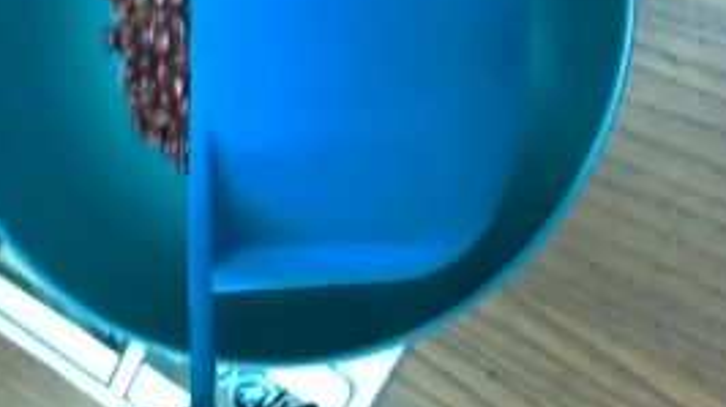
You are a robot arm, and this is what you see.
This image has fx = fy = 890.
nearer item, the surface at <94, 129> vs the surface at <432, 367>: the surface at <94, 129>
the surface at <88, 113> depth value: 257 millimetres
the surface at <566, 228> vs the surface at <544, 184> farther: the surface at <566, 228>
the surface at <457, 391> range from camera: 305 millimetres
